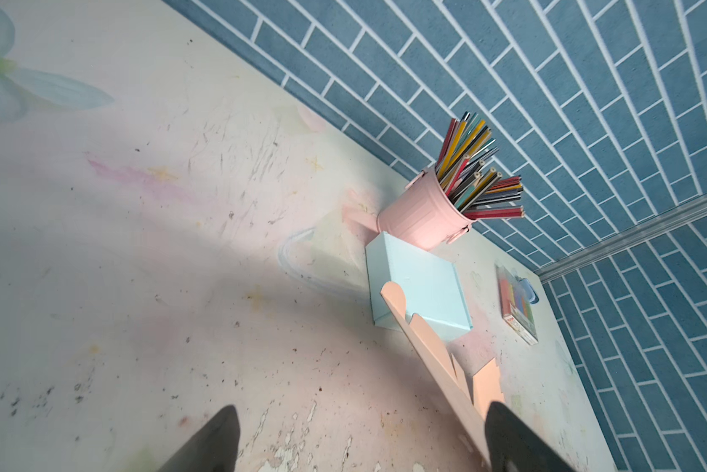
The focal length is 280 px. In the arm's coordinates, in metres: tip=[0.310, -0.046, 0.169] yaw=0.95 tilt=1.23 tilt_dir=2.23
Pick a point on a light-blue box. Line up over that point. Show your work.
Light-blue box: pixel (400, 263)
Going straight down, the gripper lands at: (209, 457)
Offset right in the picture ≈ 0.162 m
Offset up in the picture ≈ 0.195 m
Picture right, in the arm's axes = (cos(yaw), sin(yaw)) = (cos(0.95), sin(0.95)) = (0.582, 0.813)
Picture up, in the arm's axes = (-sin(yaw), cos(yaw)) = (-0.813, 0.582)
Move = offset right × picture right + offset up × picture up = 0.162 × (0.582, 0.813) + 0.195 × (-0.813, 0.582) = (-0.064, 0.245) m
New position = tip + move = (0.310, -0.046) + (-0.064, 0.245) = (0.246, 0.199) m
Distance to move = √((-0.064)² + 0.245²) = 0.253 m
Lined up before the move (within 0.02 m)? 0.253 ≥ 0.02, so no
